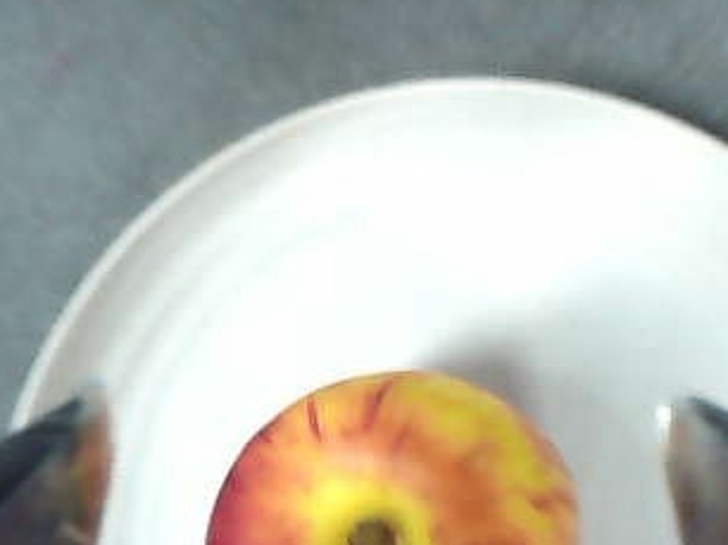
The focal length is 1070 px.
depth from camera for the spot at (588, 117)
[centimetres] around 23.3 cm
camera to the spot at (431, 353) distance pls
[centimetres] around 25.2 cm
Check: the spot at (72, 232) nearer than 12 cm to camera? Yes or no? no
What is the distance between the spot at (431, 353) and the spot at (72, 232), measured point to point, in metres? around 0.097 m
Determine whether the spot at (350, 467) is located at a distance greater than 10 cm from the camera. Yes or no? yes
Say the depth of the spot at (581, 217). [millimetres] around 243 mm
